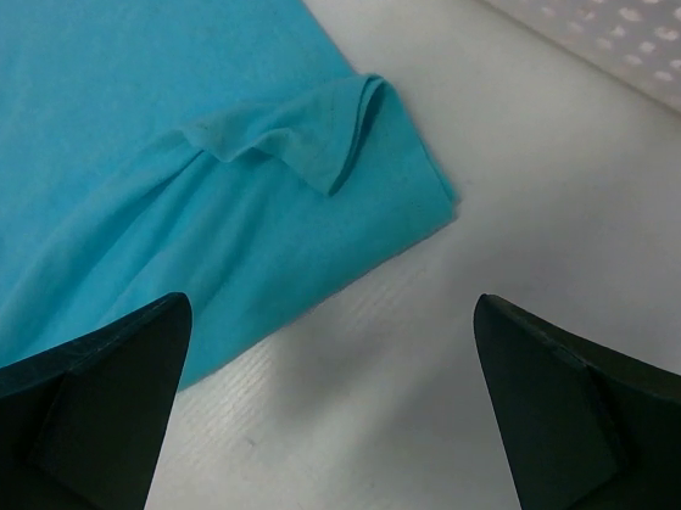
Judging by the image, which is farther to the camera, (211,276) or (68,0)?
(68,0)

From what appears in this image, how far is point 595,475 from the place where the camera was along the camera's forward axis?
8.1cm

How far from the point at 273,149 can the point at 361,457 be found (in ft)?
0.42

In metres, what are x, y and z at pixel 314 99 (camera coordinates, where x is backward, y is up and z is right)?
(-0.192, 0.063, -0.010)

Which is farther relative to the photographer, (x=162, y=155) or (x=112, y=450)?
(x=162, y=155)

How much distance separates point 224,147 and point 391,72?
0.08 metres

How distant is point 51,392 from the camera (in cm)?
7.8

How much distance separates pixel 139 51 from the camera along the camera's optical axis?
0.728 feet

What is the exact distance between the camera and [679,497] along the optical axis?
0.206ft

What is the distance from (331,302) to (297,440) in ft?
0.19

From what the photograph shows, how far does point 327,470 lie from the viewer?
0.19 metres

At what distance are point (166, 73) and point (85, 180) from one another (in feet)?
0.20

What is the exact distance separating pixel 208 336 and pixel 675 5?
19.1 cm

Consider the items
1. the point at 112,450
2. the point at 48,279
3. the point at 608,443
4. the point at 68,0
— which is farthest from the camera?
the point at 68,0

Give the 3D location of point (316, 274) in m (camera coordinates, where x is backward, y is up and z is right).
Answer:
(-0.197, -0.008, -0.010)

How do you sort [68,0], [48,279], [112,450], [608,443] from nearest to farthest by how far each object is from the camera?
[608,443] < [112,450] < [48,279] < [68,0]

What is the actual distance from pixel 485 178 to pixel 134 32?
0.18 m

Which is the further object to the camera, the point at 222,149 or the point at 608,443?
the point at 222,149

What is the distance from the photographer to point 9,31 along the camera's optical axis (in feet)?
0.77

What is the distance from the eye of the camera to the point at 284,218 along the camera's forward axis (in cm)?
20.1

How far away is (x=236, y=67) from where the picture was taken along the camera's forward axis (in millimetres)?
214

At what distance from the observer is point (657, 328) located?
18.2 cm

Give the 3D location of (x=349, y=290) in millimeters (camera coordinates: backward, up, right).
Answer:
(-199, -14, 3)
